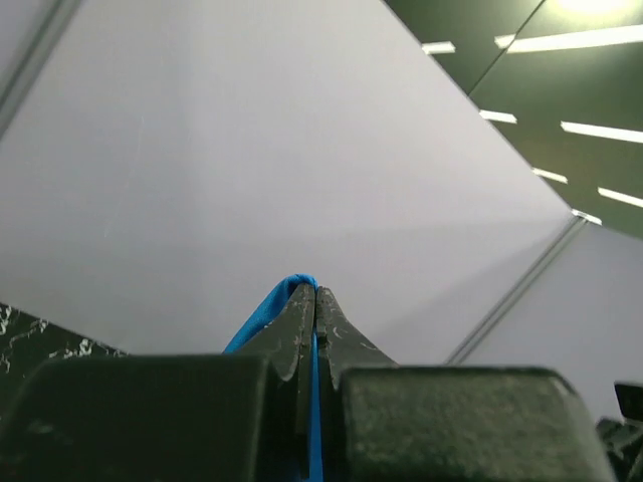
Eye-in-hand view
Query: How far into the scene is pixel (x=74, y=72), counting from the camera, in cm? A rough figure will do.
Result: 66
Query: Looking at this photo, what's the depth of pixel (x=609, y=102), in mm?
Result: 725
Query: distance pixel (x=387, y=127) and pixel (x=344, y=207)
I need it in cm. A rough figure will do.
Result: 20
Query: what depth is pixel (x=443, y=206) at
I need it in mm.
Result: 951
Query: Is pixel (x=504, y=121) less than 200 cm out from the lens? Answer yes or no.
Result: yes
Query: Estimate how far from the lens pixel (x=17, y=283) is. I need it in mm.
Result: 777
